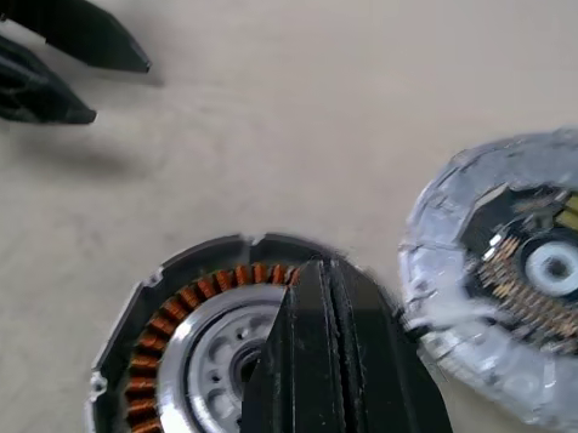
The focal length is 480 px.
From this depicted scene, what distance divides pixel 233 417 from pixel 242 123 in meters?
0.149

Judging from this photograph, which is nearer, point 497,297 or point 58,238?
point 497,297

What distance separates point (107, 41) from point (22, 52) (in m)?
0.062

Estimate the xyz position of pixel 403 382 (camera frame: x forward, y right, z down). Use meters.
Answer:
(0.067, 0.016, 0.023)

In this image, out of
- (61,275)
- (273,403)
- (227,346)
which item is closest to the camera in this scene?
(273,403)

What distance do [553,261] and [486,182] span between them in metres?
0.030

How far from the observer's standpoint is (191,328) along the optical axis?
13.4cm

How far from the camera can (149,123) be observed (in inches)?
8.87

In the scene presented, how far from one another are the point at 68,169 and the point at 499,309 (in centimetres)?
17.6

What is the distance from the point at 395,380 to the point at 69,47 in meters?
0.228

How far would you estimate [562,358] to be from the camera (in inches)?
5.05

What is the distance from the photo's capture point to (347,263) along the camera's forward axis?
92 millimetres

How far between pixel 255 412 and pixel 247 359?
57 mm

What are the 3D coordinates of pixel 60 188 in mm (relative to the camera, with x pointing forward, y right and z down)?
(199, -97, -12)

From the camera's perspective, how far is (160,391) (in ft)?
0.406

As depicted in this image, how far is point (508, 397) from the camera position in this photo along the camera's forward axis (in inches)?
4.93

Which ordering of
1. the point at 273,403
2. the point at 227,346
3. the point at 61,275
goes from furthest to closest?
the point at 61,275 > the point at 227,346 > the point at 273,403

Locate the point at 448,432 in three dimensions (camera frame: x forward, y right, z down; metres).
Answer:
(0.063, 0.021, 0.028)

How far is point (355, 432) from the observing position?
0.063 meters

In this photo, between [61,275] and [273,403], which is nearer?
[273,403]

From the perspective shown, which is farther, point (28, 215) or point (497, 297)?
point (28, 215)

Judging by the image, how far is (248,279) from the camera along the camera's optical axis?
0.459 ft

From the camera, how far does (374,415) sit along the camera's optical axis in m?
0.063
